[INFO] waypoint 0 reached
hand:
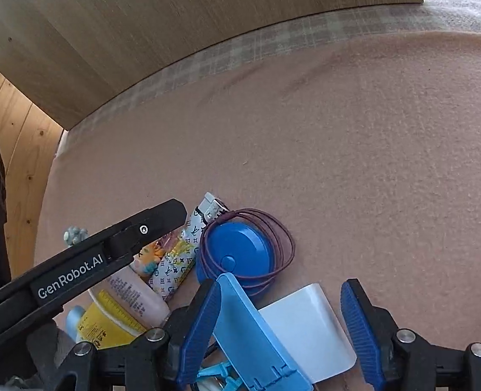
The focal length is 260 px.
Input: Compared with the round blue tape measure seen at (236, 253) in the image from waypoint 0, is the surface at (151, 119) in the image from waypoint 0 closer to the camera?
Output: Nope.
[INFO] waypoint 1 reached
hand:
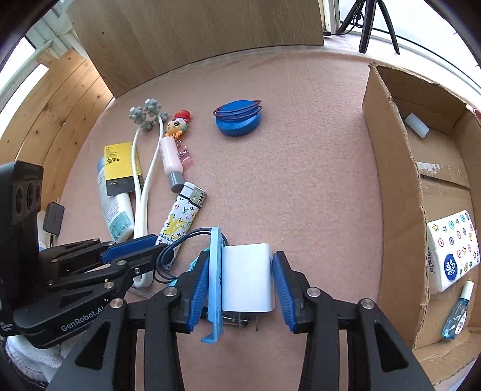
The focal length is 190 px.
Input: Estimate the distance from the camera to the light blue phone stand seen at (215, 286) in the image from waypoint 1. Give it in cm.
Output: 9.9cm or so.
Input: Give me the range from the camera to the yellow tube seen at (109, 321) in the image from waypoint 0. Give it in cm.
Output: Roughly 18.7cm from the viewpoint.
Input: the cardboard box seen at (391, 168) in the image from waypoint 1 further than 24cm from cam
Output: Nope.
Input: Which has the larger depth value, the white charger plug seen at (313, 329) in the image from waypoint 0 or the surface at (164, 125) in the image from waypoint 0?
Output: The surface at (164, 125) in the image from waypoint 0 is the farther one.
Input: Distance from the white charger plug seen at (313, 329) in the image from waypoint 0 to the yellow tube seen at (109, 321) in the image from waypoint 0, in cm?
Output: They're about 17.6cm apart.
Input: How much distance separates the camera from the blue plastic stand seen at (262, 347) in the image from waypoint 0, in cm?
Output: 10.9cm.
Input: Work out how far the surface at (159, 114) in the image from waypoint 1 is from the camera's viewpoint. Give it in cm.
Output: 21.5cm, roughly.
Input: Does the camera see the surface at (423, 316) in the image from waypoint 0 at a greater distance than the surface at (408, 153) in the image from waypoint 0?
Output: Nope.
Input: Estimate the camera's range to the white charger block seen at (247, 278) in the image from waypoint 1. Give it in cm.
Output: Its depth is about 10.7cm.
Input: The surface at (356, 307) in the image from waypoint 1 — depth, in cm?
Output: Roughly 6.4cm from the viewpoint.
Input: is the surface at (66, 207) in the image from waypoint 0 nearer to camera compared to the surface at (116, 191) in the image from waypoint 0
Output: Nope.
